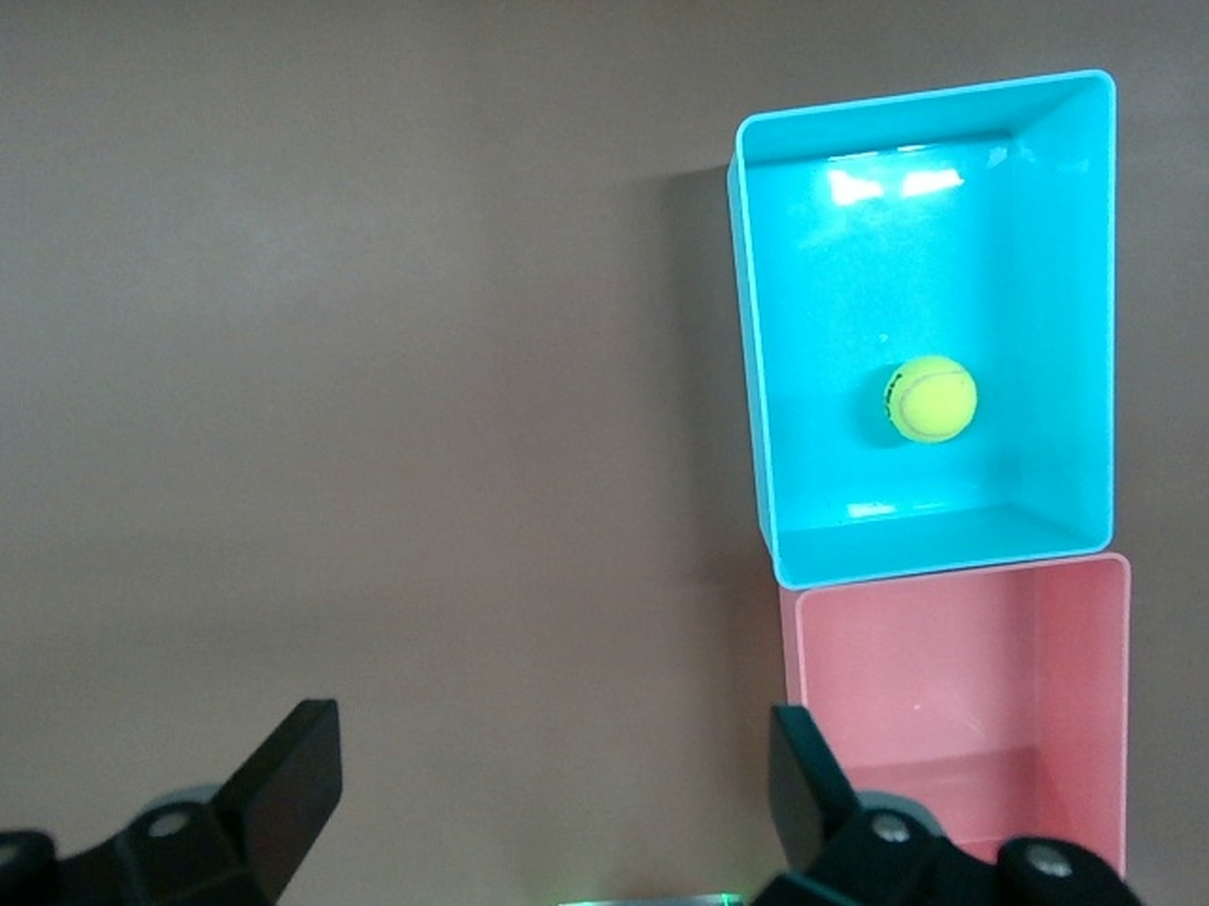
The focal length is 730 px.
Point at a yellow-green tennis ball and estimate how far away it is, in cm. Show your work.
Pixel: (930, 391)
Endpoints: (885, 399), (975, 399)
Apparent size = 975 - 885 = 90 px
Real size ≈ 6.4 cm
Depth = focal length · real size / apparent size = 730 · 6.4 / 90 = 51.9 cm
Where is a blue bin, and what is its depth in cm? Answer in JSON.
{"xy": [934, 221], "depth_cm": 57.0}
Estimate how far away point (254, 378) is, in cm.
59.0
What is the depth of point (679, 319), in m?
0.582
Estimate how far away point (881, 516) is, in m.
0.615
